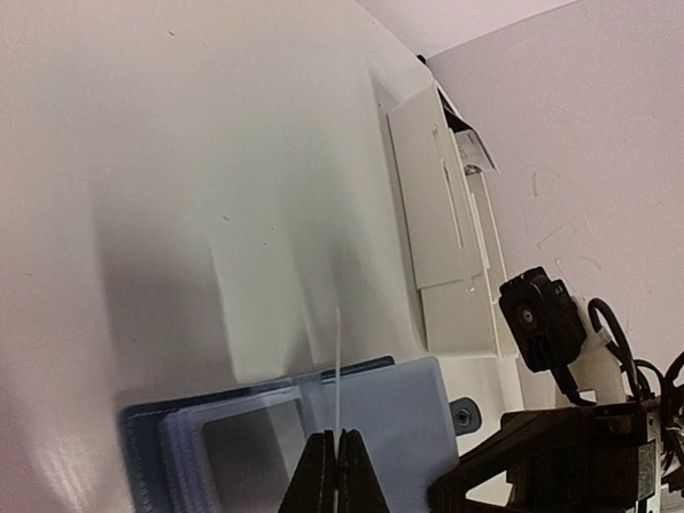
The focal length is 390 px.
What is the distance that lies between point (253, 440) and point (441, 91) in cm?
35.6

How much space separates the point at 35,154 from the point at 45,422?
8.6 cm

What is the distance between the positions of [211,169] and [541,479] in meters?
0.216

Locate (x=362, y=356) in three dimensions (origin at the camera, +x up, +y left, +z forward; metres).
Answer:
(-0.060, -0.012, 0.231)

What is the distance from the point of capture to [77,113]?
0.377ft

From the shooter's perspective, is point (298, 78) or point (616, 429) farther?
point (298, 78)

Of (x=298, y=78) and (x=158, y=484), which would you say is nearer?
(x=158, y=484)

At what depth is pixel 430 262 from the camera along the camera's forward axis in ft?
1.056

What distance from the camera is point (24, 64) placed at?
0.096 m

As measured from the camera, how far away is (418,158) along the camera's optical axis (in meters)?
0.345

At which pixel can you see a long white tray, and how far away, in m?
(442, 209), 0.322 m

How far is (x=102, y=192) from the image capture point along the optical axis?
120mm

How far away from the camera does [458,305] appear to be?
300 millimetres

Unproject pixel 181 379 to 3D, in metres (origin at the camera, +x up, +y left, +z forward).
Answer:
(-0.045, 0.058, 0.129)

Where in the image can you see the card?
[337, 390]

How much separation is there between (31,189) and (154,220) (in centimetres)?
4.9

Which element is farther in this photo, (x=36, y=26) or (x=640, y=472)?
(x=640, y=472)

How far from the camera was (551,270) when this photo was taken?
2.104ft

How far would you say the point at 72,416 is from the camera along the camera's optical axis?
9.2 cm
